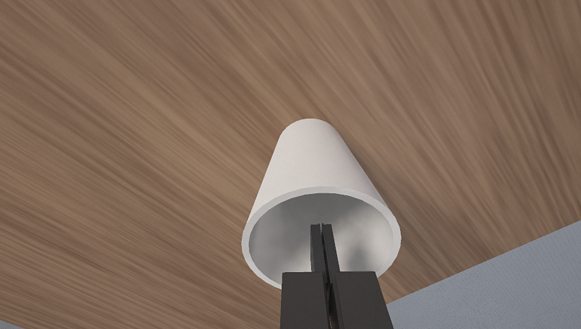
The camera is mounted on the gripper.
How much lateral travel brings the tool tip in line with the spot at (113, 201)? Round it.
16 cm to the left or so.
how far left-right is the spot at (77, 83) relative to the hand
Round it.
That's 15 cm to the left.
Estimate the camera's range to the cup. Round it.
Estimated at 15 cm.
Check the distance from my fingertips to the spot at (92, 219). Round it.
The gap is 22 cm.
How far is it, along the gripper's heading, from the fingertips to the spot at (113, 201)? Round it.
About 9 cm, forward only.
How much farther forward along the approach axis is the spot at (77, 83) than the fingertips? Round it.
I'd say 8 cm.
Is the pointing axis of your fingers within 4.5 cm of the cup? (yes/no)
yes
